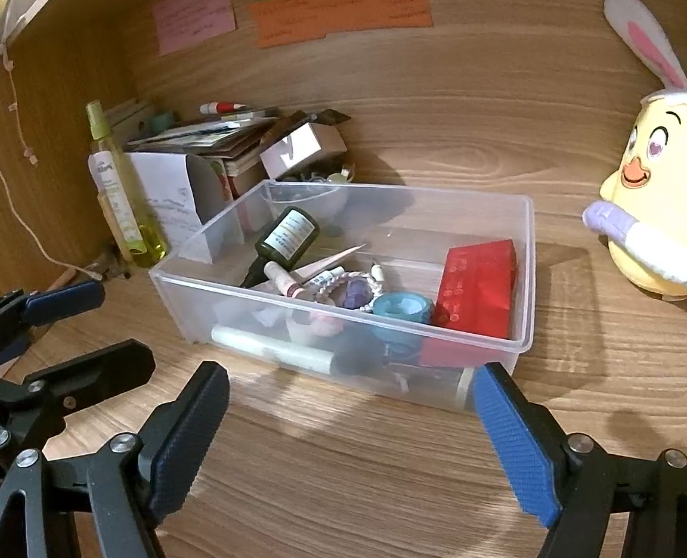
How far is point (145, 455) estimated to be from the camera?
0.068 meters

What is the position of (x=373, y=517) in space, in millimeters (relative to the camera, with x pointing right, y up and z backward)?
(15, -128, -166)

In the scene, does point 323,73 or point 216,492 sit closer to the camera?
point 216,492

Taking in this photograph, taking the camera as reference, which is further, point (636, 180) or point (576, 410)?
point (636, 180)

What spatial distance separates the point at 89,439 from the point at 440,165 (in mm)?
442

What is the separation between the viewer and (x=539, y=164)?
13.60 inches

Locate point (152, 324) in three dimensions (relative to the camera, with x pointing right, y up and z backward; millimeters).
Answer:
(-191, -46, -330)

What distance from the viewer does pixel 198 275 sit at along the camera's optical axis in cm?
29.7

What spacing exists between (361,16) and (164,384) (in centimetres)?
40.4

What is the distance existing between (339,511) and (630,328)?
0.827 ft

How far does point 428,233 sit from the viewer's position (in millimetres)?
319

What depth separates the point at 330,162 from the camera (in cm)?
41.0

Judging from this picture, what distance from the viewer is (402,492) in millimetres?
175

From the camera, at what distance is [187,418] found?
3.26 inches

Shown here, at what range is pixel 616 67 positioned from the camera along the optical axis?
242mm

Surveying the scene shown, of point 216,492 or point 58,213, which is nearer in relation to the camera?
point 216,492

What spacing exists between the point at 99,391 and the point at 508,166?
0.406 metres

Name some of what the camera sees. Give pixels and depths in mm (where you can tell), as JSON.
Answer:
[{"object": "green spray bottle", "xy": [117, 199], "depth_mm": 370}, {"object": "clear plastic bin", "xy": [526, 282]}, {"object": "red box", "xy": [475, 288], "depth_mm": 250}, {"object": "blue tape roll", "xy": [404, 307], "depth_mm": 252}, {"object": "yellow bunny-eared plush", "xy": [678, 211]}, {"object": "dark green bottle", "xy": [284, 238], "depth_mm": 327}]
